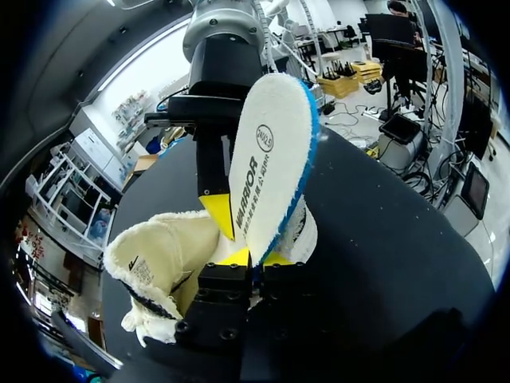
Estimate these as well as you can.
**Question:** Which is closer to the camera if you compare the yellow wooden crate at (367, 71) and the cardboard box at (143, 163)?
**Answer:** cardboard box

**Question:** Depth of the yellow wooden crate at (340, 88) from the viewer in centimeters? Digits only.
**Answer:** 160.0

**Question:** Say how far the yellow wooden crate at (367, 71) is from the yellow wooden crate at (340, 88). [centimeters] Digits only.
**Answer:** 72.6

